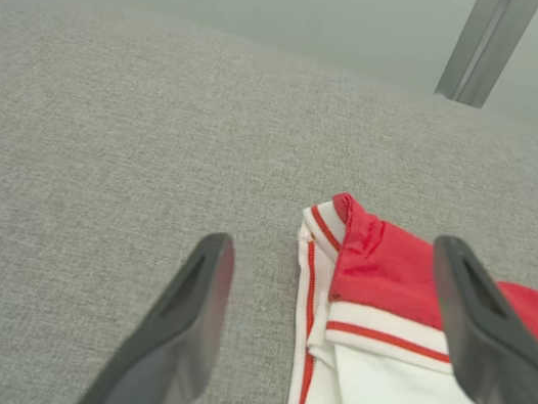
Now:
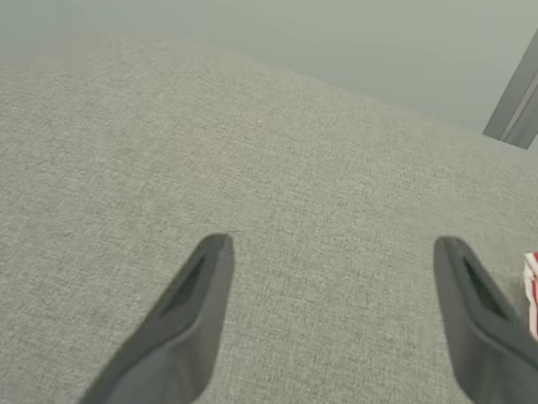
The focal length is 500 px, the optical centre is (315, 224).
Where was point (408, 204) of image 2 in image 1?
[338, 183]
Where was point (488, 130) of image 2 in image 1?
[440, 87]
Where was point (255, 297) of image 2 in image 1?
[136, 322]
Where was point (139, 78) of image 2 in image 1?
[13, 45]
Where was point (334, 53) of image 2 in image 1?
[270, 8]
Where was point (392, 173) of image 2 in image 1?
[320, 147]
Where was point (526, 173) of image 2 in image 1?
[476, 136]
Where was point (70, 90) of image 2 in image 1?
out of view
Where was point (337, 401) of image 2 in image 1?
out of view
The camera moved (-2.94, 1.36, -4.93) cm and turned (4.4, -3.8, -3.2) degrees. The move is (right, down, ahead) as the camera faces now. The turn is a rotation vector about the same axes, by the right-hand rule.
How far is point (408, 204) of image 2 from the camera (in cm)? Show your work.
Match in image 1: (338, 183)
Lens distortion: small
With the camera's turn undone = (338, 183) rotated by (-4.4, 3.8, 3.2) degrees = (372, 224)
Disparity in x = 372 − 408 = -36 px
Pixels from centre = 372 − 315 = 57 px
Depth = (focal length × move right − pixels from centre × move ahead) / disparity = (500 × (-2.94) − 57 × (-4.93)) / (-36) = (-1470 − (-281.01)) / (-36) = -1188.99 / (-36) = 33.0 cm
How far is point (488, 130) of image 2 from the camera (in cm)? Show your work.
Match in image 1: (440, 87)
Lens distortion: small
With the camera's turn undone = (440, 87) rotated by (-4.4, 3.8, 3.2) degrees = (480, 133)
Disparity in x = 480 − 488 = -8 px, too small to triangulate
Depth ≈ 78.2 cm
